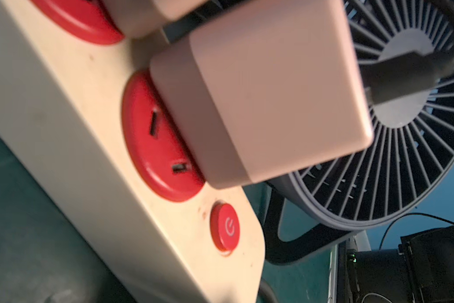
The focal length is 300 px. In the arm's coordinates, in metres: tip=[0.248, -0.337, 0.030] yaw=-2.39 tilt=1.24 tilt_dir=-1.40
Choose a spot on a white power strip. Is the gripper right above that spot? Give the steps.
White power strip: pixel (43, 82)
Where the gripper would land: (220, 300)
Gap right in the image: about -0.068 m
Gap up in the image: about 0.038 m
Image right, in the arm's axes = (cos(yaw), sin(yaw)) = (cos(-2.39), sin(-2.39)) = (-0.731, -0.683)
Image up, in the arm's axes = (-sin(yaw), cos(yaw)) = (0.683, -0.731)
Move = gap right * image right + gap up * image up = -0.068 * (-0.731, -0.683) + 0.038 * (0.683, -0.731) = (0.076, 0.019) m
Target = tip + move = (0.248, -0.337) + (0.076, 0.019) = (0.324, -0.318) m
Length of the move = sqrt(0.076^2 + 0.019^2) = 0.078 m
Lined up (within 0.02 m)? 0.078 >= 0.02, so no
